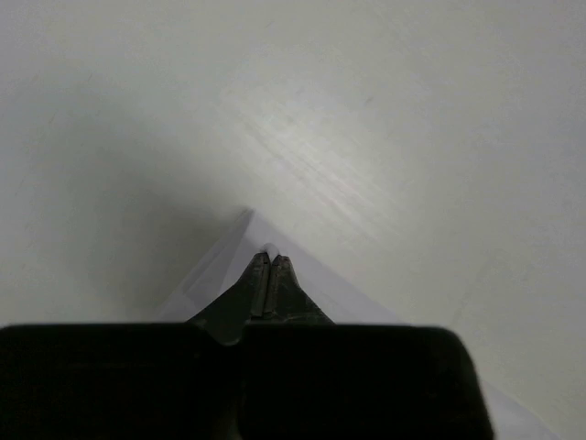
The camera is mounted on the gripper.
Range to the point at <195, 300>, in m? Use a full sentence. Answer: The point at <195, 300> is at a depth of 0.23 m.
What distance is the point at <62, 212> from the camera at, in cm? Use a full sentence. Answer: The point at <62, 212> lies at roughly 21 cm from the camera.
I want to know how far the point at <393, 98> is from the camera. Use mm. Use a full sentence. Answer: From the lens, the point at <393, 98> is about 220 mm away.
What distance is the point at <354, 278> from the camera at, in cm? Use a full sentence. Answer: From where the picture was taken, the point at <354, 278> is about 23 cm away.
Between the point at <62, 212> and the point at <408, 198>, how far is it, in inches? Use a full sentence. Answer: The point at <62, 212> lies at a distance from the point at <408, 198> of about 8 in.
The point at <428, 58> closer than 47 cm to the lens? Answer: Yes
